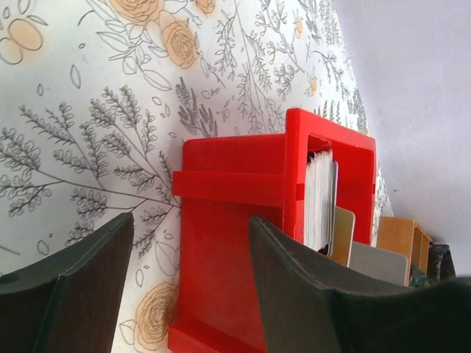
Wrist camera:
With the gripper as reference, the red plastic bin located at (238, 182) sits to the right.
